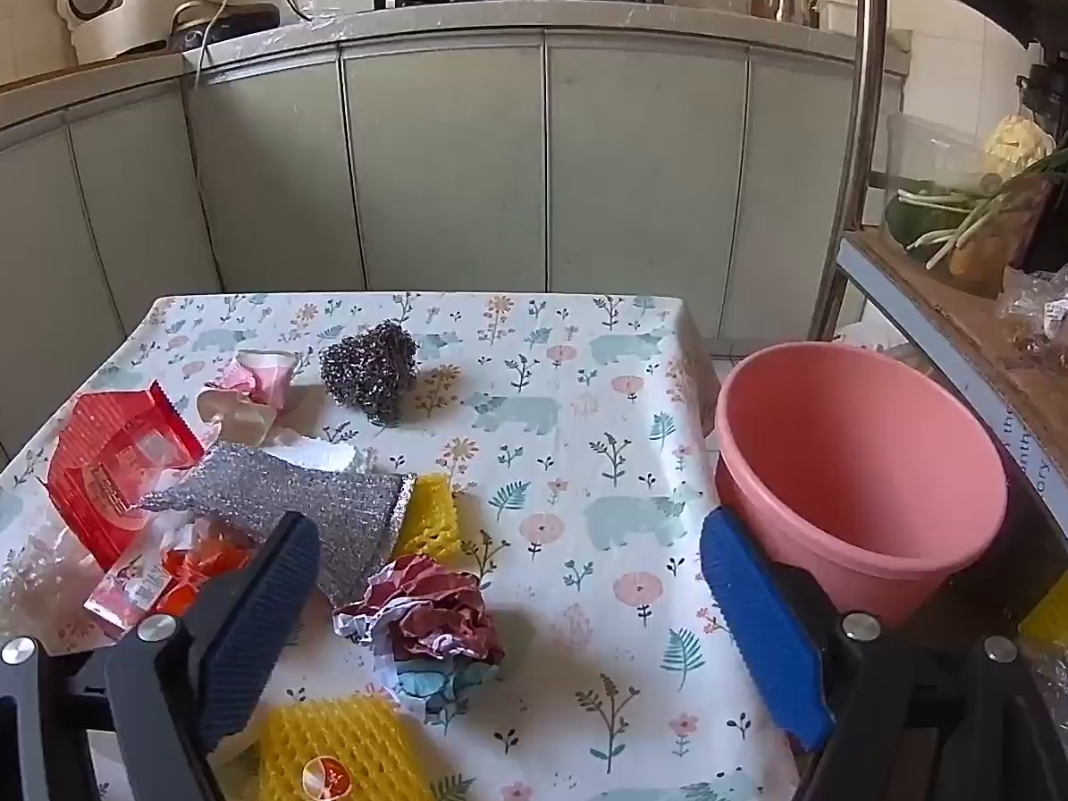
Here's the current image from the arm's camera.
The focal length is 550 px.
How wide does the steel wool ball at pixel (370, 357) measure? about 6.0 centimeters
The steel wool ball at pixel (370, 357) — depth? about 35.1 centimeters
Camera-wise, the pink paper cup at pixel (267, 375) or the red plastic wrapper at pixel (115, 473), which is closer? the red plastic wrapper
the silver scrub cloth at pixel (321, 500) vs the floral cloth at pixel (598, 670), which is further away the silver scrub cloth
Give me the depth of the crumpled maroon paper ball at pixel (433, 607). about 16.9 centimeters
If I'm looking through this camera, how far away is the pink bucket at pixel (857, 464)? about 40.7 centimeters
